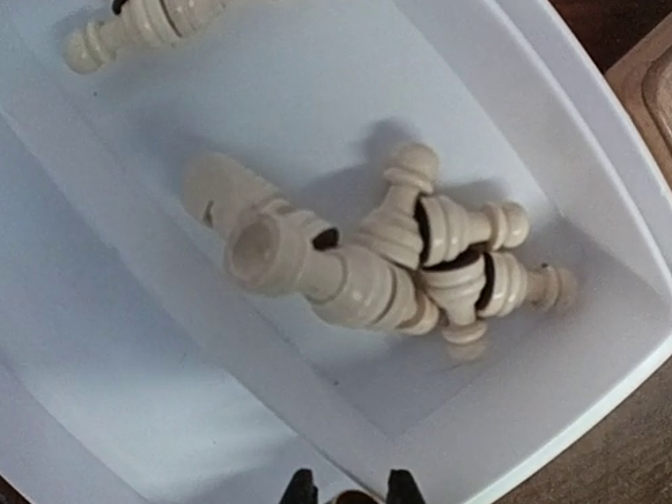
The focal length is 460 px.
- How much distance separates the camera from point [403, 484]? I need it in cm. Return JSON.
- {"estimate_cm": 8.3}
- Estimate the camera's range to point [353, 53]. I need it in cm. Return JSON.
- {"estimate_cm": 9.7}
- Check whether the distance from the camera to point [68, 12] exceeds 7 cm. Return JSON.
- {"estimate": true}
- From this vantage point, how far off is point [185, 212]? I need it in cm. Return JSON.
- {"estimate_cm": 10.6}
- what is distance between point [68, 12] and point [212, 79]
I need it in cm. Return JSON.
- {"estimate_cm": 4.6}
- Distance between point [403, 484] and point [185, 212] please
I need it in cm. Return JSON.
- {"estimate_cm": 7.9}
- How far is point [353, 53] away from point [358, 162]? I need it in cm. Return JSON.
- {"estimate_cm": 2.6}
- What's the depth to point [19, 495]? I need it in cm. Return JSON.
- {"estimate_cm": 11.5}
